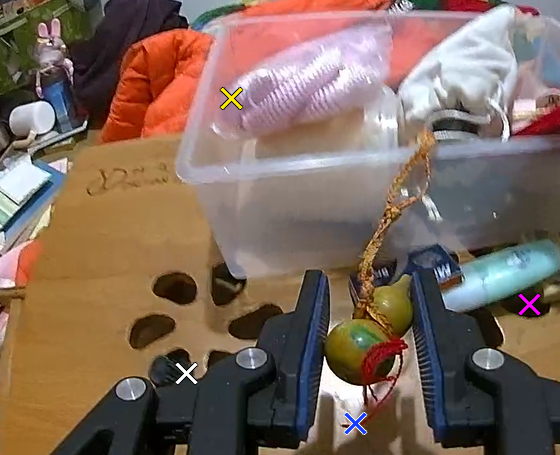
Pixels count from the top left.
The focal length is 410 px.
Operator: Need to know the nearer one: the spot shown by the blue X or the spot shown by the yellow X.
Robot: spot shown by the blue X
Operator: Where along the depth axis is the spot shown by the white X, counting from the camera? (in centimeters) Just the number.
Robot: 17.2
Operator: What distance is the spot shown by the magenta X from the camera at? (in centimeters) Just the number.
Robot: 17.0
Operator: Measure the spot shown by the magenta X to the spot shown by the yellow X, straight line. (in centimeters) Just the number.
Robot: 17.6
